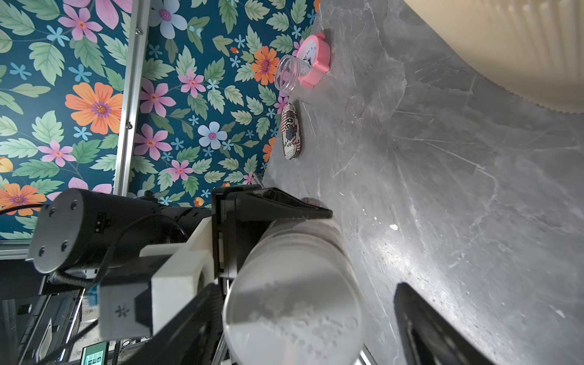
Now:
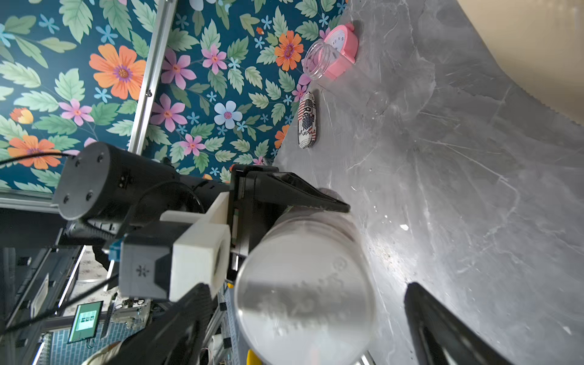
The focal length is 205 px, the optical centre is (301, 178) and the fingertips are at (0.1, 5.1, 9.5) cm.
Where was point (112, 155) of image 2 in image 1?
[85, 201]
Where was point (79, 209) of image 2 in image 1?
[55, 261]
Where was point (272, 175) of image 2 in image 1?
[253, 194]
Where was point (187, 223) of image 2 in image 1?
[167, 255]
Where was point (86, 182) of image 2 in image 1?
[61, 231]
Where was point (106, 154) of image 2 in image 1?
[79, 200]
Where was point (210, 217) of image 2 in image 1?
[191, 245]
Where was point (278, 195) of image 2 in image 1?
[259, 212]
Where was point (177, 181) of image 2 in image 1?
[159, 214]
